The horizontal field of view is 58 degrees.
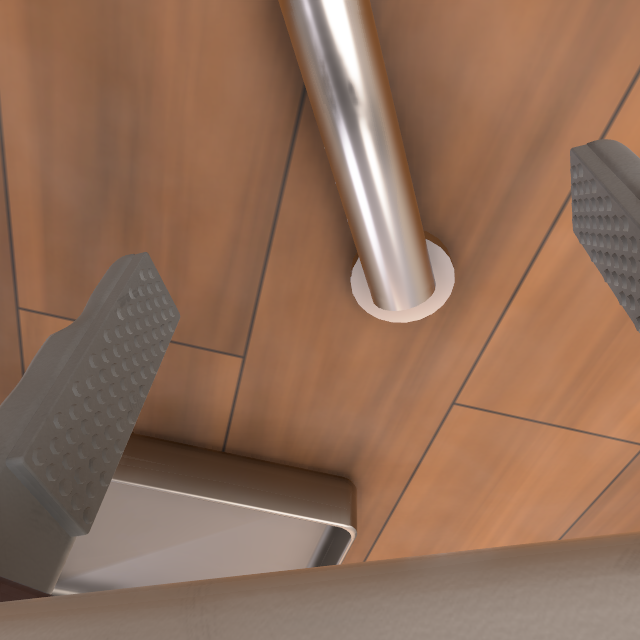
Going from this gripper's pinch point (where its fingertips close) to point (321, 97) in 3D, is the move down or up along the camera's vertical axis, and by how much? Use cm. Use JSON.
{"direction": "up", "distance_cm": 3.8}

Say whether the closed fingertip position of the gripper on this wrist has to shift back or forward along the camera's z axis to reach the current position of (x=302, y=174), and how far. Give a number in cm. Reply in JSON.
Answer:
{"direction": "forward", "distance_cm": 3.9}

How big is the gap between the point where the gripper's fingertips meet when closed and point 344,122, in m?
0.03

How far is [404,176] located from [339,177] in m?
0.02

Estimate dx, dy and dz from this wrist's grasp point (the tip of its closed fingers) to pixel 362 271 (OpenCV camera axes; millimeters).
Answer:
(6, 3, 53)

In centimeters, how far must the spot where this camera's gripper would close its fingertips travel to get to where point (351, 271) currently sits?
5.7

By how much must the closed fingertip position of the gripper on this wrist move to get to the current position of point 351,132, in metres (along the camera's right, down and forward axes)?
(0.000, -0.030, 0.008)

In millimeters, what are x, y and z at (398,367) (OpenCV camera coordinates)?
(32, 19, 232)

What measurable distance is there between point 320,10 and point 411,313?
4.18 inches

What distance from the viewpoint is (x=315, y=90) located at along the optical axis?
0.490 feet

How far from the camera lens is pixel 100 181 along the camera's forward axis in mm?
189

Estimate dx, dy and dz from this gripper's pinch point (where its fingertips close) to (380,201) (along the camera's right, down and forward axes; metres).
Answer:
(0.009, -0.014, 0.019)

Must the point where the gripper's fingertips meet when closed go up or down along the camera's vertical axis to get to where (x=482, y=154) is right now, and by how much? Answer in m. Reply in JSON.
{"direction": "up", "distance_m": 0.032}

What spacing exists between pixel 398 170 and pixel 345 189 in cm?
1.6

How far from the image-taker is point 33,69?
168 mm

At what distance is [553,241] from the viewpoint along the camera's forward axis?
194mm

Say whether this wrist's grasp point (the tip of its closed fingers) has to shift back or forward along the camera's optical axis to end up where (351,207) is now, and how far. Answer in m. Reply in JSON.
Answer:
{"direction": "forward", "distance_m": 0.024}

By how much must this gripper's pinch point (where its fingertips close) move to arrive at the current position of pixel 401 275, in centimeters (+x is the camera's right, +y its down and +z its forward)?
(1.7, 0.6, 3.4)

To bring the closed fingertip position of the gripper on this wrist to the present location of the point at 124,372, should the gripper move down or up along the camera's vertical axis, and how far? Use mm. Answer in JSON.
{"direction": "down", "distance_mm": 31}

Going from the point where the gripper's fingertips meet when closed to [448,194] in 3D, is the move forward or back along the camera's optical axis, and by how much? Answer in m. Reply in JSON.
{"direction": "forward", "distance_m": 0.041}
